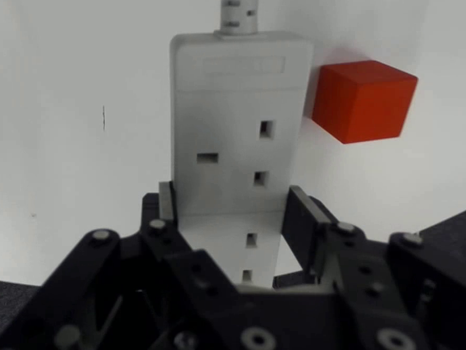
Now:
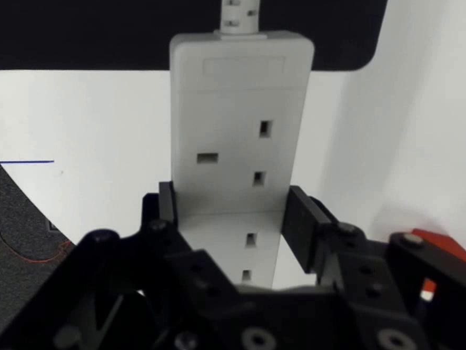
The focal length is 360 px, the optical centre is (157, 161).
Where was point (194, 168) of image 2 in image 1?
moved
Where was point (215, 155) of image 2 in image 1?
moved
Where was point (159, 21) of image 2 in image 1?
out of view
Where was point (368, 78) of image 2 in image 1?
out of view
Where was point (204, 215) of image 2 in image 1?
moved
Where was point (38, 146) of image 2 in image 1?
out of view
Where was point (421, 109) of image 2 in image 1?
out of view
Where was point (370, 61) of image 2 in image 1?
out of view
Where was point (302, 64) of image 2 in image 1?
moved
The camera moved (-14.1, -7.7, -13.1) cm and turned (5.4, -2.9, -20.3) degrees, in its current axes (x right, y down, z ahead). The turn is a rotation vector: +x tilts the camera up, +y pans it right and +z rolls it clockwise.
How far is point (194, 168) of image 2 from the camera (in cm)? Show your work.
In image 1: it moved, so can't triangulate
Depth by eye ≈ 14.8 cm
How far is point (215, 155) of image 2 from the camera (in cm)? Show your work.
In image 1: it moved, so can't triangulate
Depth by eye ≈ 15.0 cm
